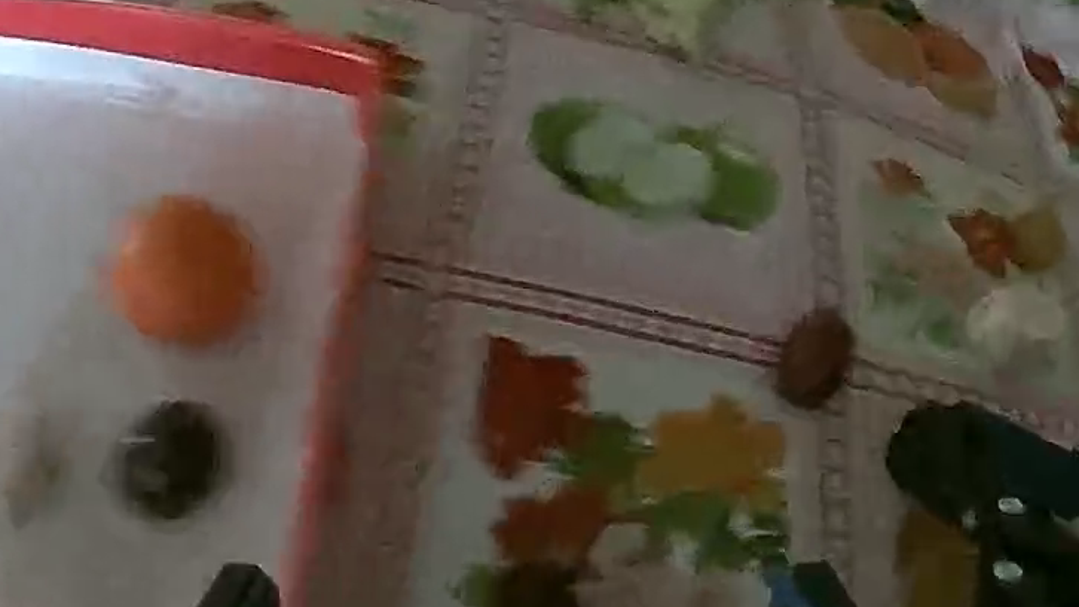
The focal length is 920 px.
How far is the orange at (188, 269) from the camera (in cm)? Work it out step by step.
Real span: about 3.4 cm
Edges: (162, 340), (213, 206)
Span in the image = sqrt((213 - 162)^2 + (340 - 206)^2) = 143 px
Depth = focal length * real span / span in the image = 920 * 3.4 / 143 = 21.9 cm
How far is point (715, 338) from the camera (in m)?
0.260
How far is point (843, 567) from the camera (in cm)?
23.2
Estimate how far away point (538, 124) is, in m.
0.287
